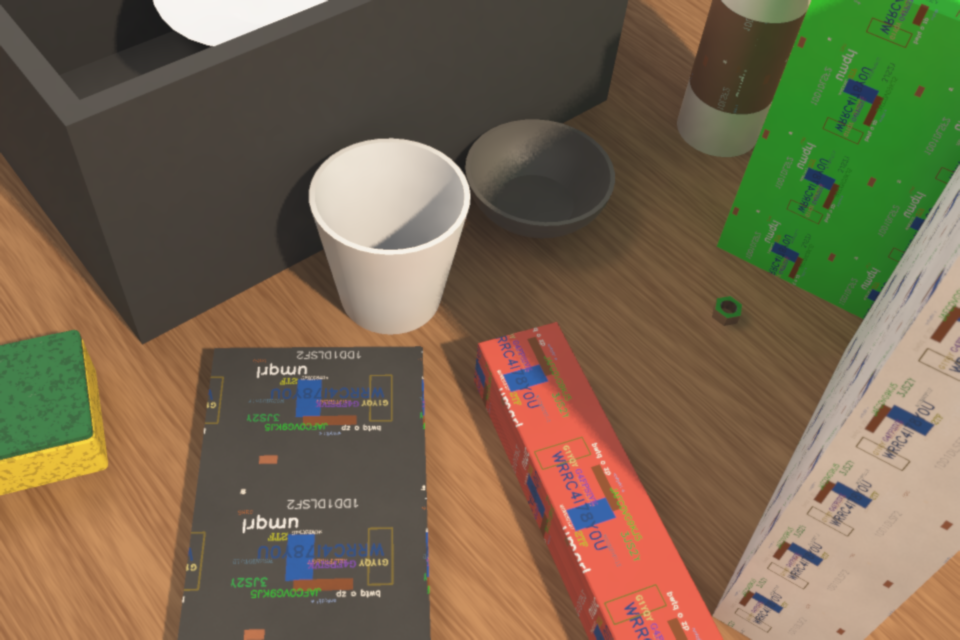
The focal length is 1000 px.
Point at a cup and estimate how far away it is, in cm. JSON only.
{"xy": [389, 215], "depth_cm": 61.3}
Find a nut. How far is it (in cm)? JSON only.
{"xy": [730, 306], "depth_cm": 62.9}
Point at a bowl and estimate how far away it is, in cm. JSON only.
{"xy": [539, 177], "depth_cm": 68.7}
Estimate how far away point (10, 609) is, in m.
0.488
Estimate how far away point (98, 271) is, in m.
0.584
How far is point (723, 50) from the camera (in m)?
0.654
